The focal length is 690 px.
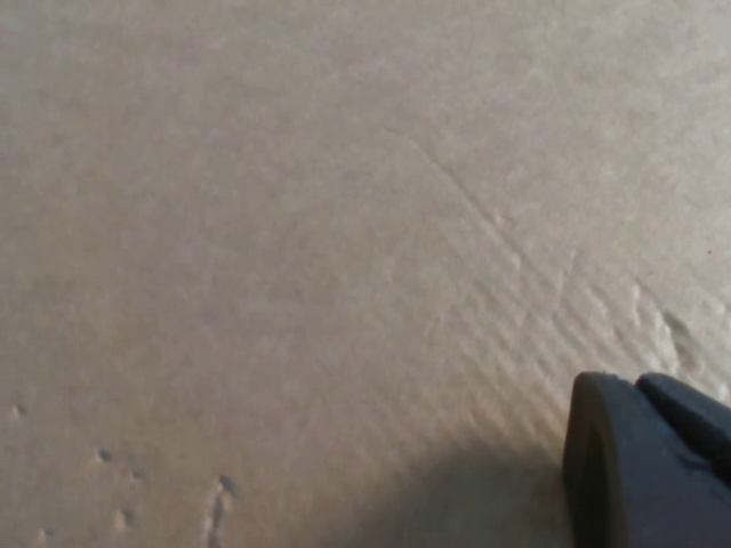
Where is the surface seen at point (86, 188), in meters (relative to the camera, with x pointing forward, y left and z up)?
(0.135, 0.052, 0.018)

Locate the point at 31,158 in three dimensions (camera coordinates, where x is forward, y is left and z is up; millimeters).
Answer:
(138, 65, 25)

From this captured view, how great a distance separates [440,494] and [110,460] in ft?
0.171

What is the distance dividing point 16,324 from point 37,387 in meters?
0.013

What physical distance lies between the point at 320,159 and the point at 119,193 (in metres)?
0.040

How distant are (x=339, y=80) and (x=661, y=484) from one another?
0.107m

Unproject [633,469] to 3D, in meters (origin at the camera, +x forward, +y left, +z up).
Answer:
(0.083, -0.033, -0.022)

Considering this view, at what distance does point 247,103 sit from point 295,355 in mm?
60

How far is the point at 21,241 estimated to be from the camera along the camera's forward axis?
0.421 feet

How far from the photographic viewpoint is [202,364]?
118 mm

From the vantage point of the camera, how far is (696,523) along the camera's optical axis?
72mm

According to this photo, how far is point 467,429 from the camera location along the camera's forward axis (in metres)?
0.115

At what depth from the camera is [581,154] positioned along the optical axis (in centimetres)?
14.7

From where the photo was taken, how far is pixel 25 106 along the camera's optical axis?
14.5cm

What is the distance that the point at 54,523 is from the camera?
0.344ft

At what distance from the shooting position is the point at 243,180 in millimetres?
137

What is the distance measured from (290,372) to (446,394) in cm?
2.7

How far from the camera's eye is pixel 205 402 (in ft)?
0.375
